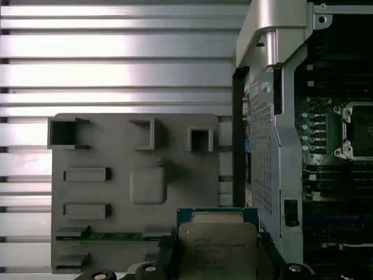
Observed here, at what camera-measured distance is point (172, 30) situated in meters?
0.38

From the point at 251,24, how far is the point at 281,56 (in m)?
0.04

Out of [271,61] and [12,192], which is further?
[12,192]

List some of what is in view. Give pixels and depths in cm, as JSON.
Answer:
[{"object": "cpu", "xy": [218, 258], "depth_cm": 15.0}]

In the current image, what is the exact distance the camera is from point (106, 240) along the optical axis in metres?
0.35

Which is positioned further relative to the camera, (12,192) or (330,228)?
(12,192)

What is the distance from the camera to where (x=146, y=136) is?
0.37m

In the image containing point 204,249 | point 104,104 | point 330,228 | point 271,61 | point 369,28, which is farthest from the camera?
point 104,104

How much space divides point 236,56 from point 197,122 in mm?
99

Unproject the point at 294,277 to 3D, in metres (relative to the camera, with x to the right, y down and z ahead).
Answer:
(0.042, 0.053, 0.106)

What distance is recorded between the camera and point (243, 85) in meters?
0.36

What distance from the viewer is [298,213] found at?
0.20 metres

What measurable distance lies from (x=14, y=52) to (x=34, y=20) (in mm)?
52

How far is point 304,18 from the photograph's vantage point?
202 mm

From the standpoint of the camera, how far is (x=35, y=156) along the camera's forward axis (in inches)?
15.07

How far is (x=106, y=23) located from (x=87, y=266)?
322 millimetres

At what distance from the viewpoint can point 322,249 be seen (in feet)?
0.94

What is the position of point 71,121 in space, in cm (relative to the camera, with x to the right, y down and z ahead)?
(-14.9, -2.4, 37.3)
